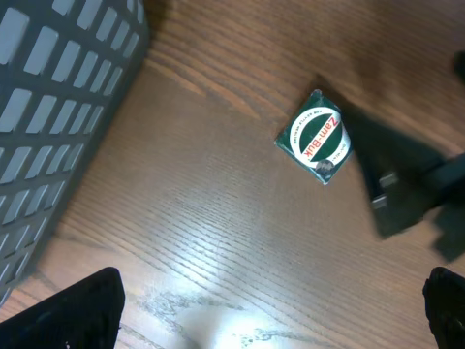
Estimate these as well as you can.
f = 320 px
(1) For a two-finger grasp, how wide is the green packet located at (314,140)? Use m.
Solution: 0.060 m.
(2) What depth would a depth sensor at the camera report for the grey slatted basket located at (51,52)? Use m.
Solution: 0.177 m.
